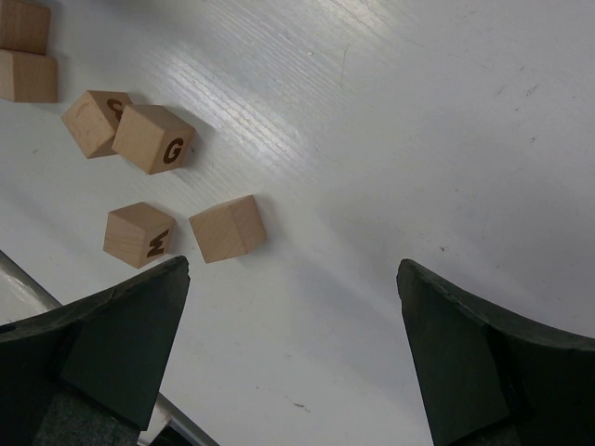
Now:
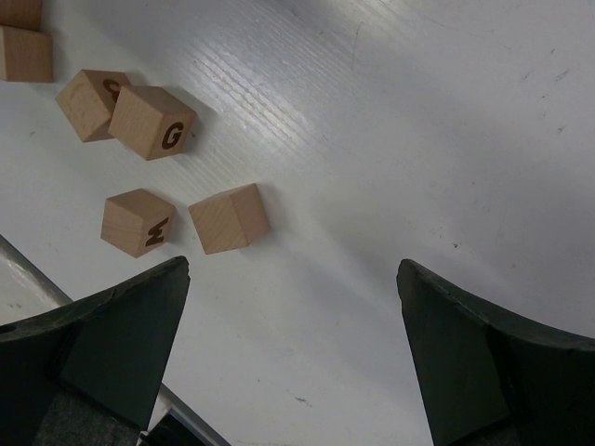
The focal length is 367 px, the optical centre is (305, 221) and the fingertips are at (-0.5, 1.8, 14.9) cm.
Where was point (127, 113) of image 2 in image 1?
[131, 130]
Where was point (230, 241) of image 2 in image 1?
[228, 250]
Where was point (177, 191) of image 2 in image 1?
[177, 204]
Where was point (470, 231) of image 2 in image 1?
[456, 235]
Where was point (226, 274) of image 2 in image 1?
[225, 283]
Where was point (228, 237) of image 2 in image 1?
[227, 246]
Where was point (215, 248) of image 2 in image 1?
[214, 257]
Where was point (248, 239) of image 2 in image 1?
[246, 247]
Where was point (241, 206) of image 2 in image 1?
[239, 216]
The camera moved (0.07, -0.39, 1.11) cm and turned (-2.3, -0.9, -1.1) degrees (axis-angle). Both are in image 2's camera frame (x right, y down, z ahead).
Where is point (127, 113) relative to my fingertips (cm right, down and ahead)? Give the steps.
Same point in image 1: (131, 130)
Lens distortion: small
With the camera's turn undone = (131, 130) rotated by (2.3, 0.9, 1.1) degrees = (138, 112)
Parallax in x = 138 − 127 = 11 px
Pixels from centre = 138 − 305 = -167 px
Depth = (focal length × move right − pixels from centre × move ahead) / parallax = (367 × 0.07 − (-167) × 1.11) / 11 = (25.69 − (-185.37)) / 11 = 211.06 / 11 = 19.2 cm
Right of the camera = (x − centre x) × depth / focal length = (127 − 305) × 19.2 / 367 = -9.3 cm
Down from the camera = (y − centre y) × depth / focal length = (113 − 221) × 19.2 / 367 = -5.7 cm
Offset = (right, down, depth) − fingertips = (-9.3, -5.7, 19.2) − (-0.5, 1.8, 14.9) = (-8.8, -7.5, 4.3) cm
Between the fingers? no
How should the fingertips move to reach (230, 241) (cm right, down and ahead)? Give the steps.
Same point in image 1: (228, 250)
Lens distortion: small
With the camera's turn undone = (228, 250) rotated by (2.3, 0.9, 1.1) degrees = (234, 234)
Parallax in y = 234 − 241 = -7 px, too small to triangulate
Estimated depth ≈ 20.0 cm
Right of the camera = (x − centre x) × depth / focal length = (230 − 305) × 20.0 / 367 = -4.1 cm
Down from the camera = (y − centre y) × depth / focal length = (241 − 221) × 20.0 / 367 = 1.1 cm
Offset = (right, down, depth) − fingertips = (-4.1, 1.1, 20.0) − (-0.5, 1.8, 14.9) = (-3.6, -0.7, 5.1) cm
Between the fingers? no
